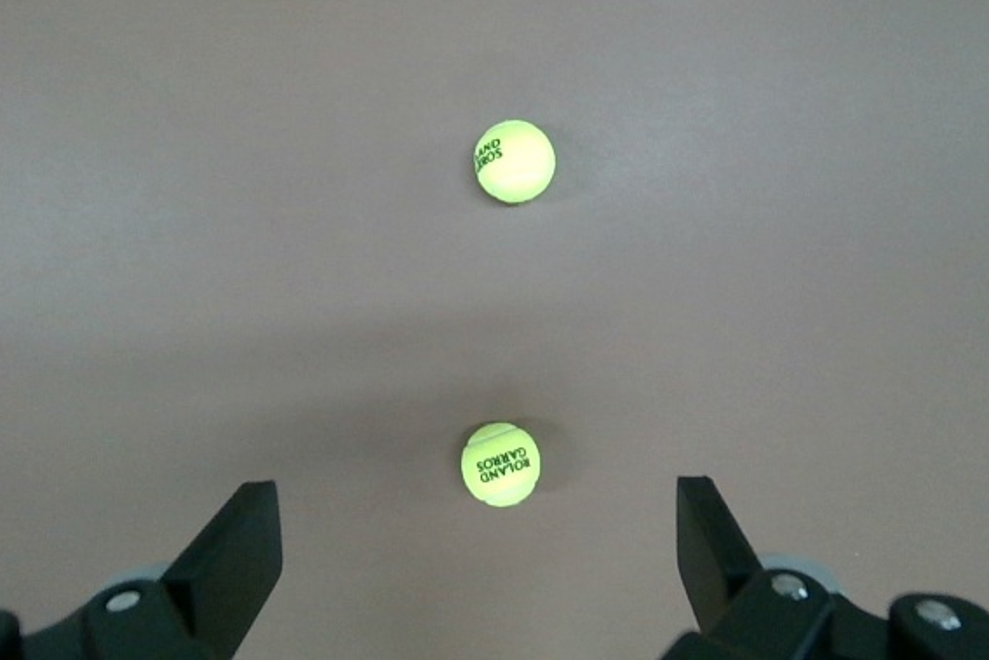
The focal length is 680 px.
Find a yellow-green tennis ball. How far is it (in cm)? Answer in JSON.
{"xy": [512, 159], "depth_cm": 53.6}
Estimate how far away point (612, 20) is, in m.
0.591
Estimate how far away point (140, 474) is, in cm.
61.3
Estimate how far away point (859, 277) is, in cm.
59.6
